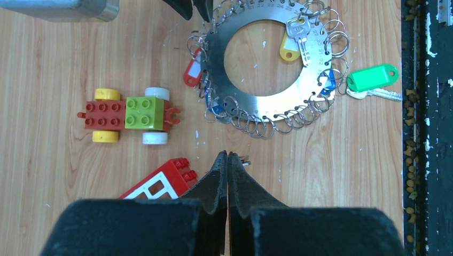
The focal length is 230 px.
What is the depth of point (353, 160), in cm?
23.2
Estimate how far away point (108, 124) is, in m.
0.25
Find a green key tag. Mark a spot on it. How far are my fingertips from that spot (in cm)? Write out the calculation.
Where the fingertips would meet: at (228, 157), depth ≈ 14.9 cm
Green key tag: at (378, 77), depth ≈ 22.7 cm
Forward = object depth - fingertip depth = 22.7 - 14.9 = 7.8 cm
Right of the fingertips ≈ 14.8 cm
Down from the fingertips ≈ -7.0 cm
Straight-line distance = sqrt(forward^2 + right^2 + down^2) = sqrt(7.8^2 + 14.8^2 + (-7.0)^2) = 18.1 cm
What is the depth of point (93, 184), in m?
0.28
